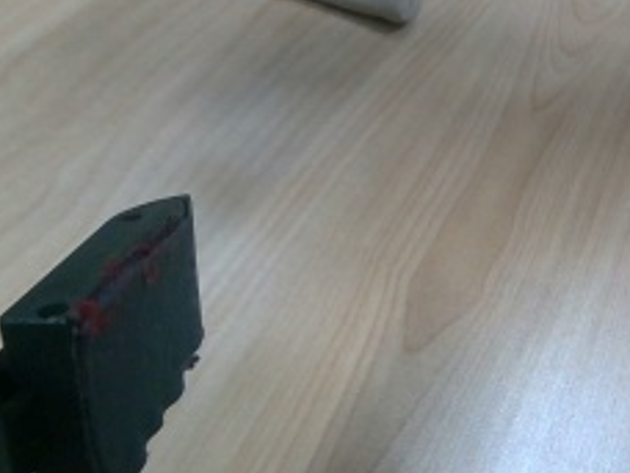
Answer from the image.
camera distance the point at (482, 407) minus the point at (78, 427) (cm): 11
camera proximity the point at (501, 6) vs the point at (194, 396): point at (194, 396)
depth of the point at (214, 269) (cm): 20
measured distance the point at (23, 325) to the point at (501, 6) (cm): 28
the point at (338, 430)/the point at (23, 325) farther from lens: point at (338, 430)
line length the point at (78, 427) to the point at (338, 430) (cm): 11
